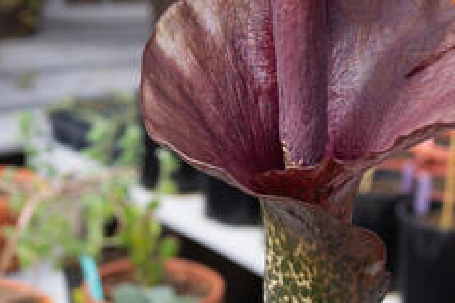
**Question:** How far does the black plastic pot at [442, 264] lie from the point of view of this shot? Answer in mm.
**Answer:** I'd estimate 1970 millimeters.

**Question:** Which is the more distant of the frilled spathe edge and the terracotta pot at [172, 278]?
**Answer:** The terracotta pot is the more distant one.

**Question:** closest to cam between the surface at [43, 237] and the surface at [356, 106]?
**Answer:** It's the surface at [356, 106].

